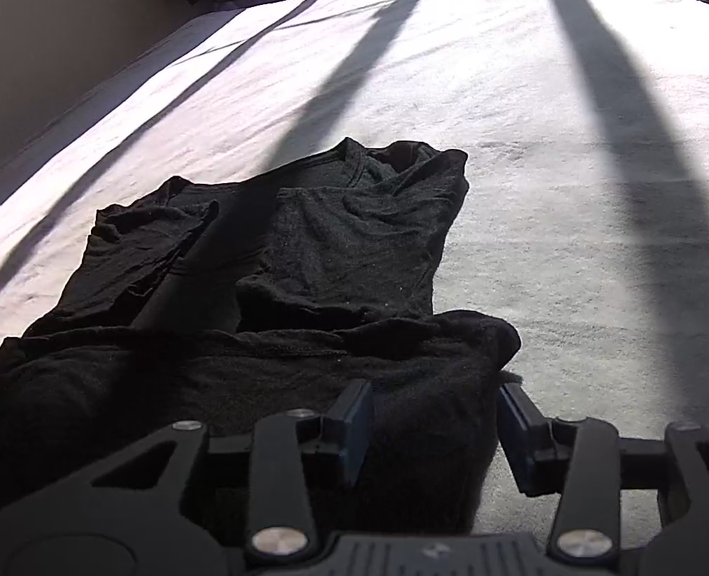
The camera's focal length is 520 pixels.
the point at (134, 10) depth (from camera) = 76.5 inches
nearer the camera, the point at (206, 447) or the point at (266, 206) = The point at (206, 447)
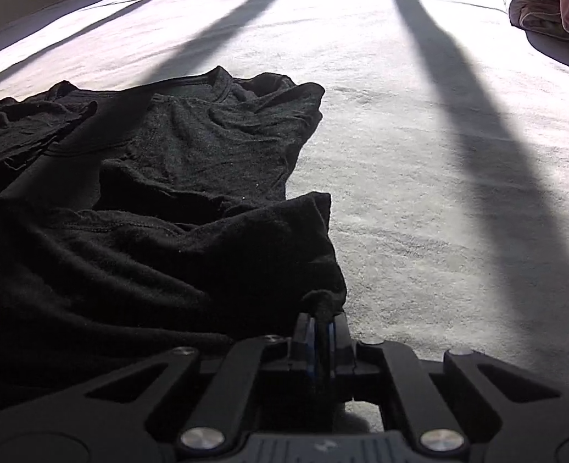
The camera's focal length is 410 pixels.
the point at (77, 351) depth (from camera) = 5.8 inches
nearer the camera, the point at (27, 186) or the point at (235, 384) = The point at (235, 384)
